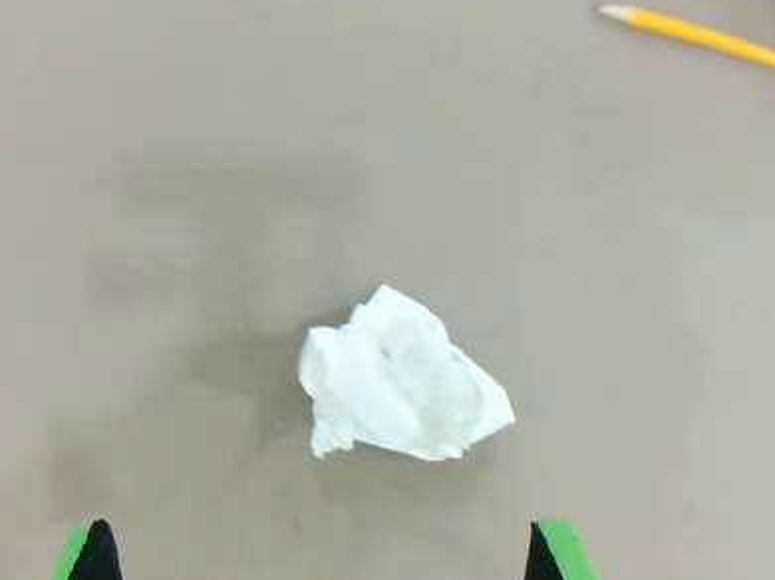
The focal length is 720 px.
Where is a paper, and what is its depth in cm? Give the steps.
Location: (388, 382)
Opposite edges: (313, 437), (455, 349)
Size in the image = √((455 - 313)² + (437 - 349)²) = 167 px
True size ≈ 5.6 cm
Distance = focal length · true size / size in the image = 720 · 5.6 / 167 = 24.1 cm
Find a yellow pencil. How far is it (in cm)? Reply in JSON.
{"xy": [640, 18], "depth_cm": 25.5}
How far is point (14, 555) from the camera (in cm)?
24.3
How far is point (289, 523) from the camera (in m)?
0.26
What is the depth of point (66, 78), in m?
0.23
